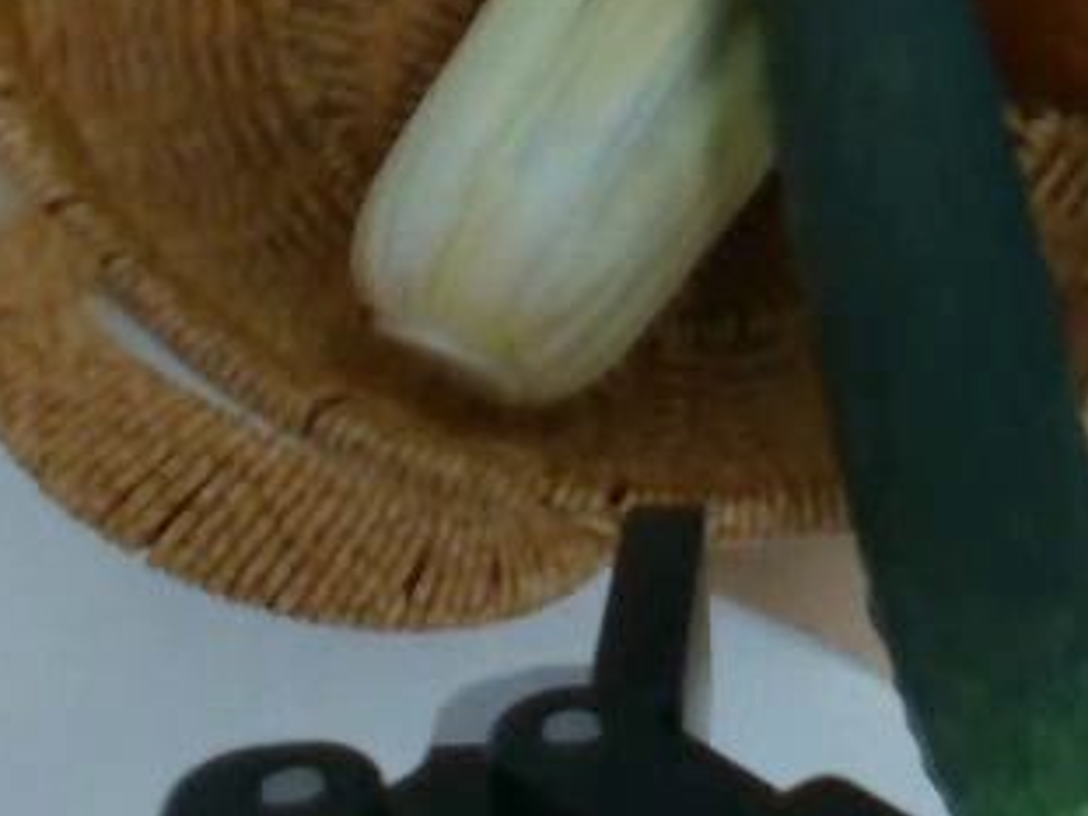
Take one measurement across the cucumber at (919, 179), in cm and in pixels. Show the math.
Actual size: about 3.7 cm
Edge pixels: (784, 214), (1011, 157)
Apparent size = sqrt((1011 - 784)^2 + (214 - 157)^2) = 234 px
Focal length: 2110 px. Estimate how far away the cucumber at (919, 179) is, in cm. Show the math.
Depth = focal length * actual size / apparent size = 2110 * 3.7 / 234 = 33.4 cm
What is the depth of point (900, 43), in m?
0.336
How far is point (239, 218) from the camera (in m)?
0.400
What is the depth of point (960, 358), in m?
0.309
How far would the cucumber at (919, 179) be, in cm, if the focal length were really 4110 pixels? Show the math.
Depth = focal length * actual size / apparent size = 4110 * 3.7 / 234 = 65.0 cm
